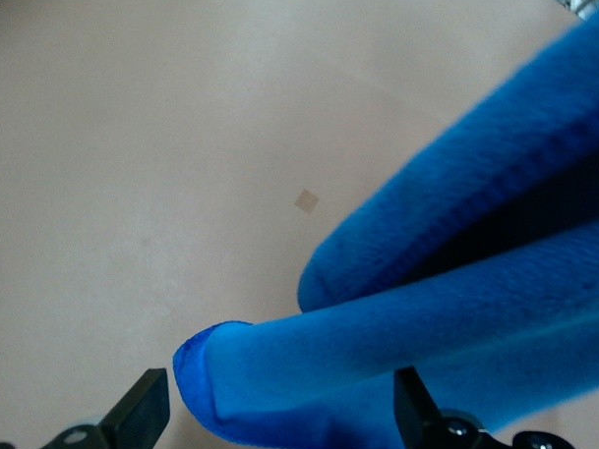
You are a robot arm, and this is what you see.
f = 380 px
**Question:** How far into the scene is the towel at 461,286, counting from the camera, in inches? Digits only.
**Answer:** 5

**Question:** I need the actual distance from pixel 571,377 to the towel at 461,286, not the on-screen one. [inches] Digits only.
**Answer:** 3

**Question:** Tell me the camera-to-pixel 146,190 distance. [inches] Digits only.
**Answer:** 17

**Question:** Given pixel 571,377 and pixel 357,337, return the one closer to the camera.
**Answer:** pixel 357,337

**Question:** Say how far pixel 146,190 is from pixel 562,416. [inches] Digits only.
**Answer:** 24

